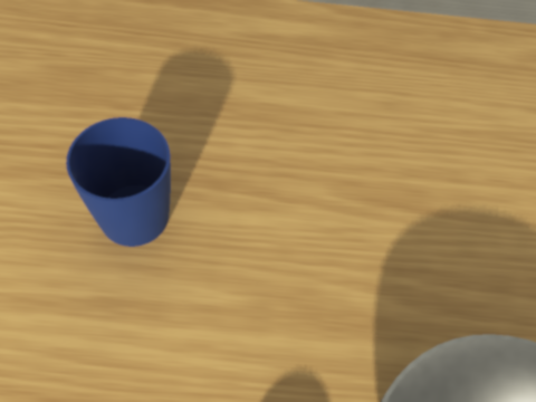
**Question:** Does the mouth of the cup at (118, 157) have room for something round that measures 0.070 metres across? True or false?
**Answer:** false

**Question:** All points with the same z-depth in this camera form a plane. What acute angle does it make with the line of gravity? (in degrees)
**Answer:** 60

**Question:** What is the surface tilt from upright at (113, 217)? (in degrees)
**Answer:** 4

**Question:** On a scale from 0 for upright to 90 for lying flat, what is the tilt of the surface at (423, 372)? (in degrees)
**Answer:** 25

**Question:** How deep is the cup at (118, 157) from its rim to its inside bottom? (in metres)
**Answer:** 0.059

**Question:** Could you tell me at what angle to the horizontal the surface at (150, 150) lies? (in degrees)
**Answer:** 86

